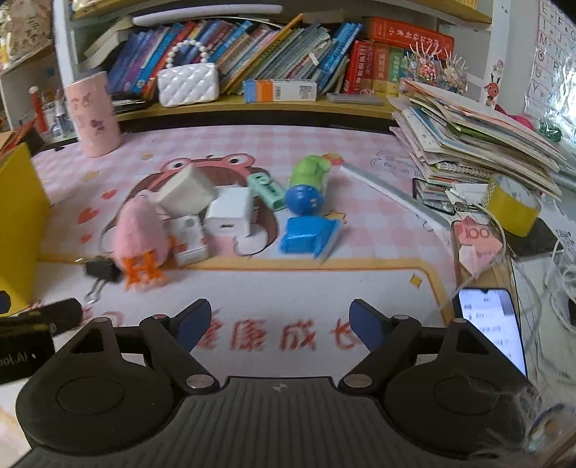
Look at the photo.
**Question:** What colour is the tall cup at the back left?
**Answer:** The cup is pink.

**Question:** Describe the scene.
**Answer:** A pink and white patterned desk mat holds a group of small objects, including white, pink, green and blue ones. Behind it is a shelf full of books, with a stack of papers and a phone on the right. Black gripper parts fill the bottom of the view.

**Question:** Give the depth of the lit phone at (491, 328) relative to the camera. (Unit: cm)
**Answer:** 17.0 cm from the camera.

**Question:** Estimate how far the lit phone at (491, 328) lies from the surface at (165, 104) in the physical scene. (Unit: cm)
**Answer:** I'd say 64.6 cm.

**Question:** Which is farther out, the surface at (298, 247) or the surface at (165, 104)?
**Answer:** My answer is the surface at (165, 104).

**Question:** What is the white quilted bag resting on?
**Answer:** The wooden bookshelf

